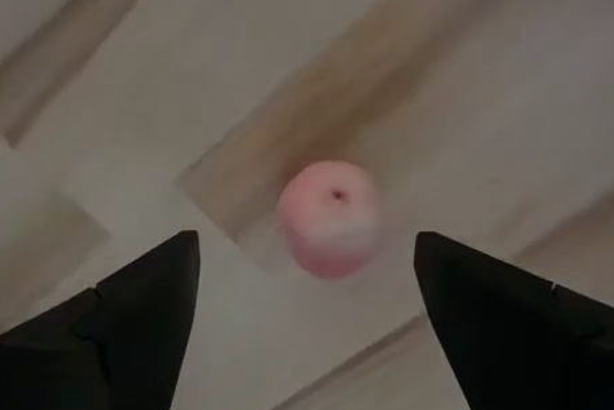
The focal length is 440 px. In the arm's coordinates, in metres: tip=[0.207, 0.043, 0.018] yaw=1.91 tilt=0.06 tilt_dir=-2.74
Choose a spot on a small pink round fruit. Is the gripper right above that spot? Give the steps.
Small pink round fruit: at (340, 198)
Spot straight below the gripper: (302, 217)
Gap right in the image ≈ 0.008 m
Gap up in the image ≈ 0.012 m
Image right, in the arm's axes = (cos(yaw), sin(yaw)) = (cos(1.91), sin(1.91)) = (-0.333, 0.943)
Image up, in the arm's axes = (-sin(yaw), cos(yaw)) = (-0.943, -0.333)
Move = gap right · image right + gap up · image up = 0.008 · (-0.333, 0.943) + 0.012 · (-0.943, -0.333) = (-0.014, 0.004) m
New position = tip + move = (0.207, 0.043) + (-0.014, 0.004) = (0.193, 0.047) m
Distance to move = √((-0.014)² + 0.004²) = 0.015 m
Lined up (within 0.02 m)? 0.015 < 0.02, so yes
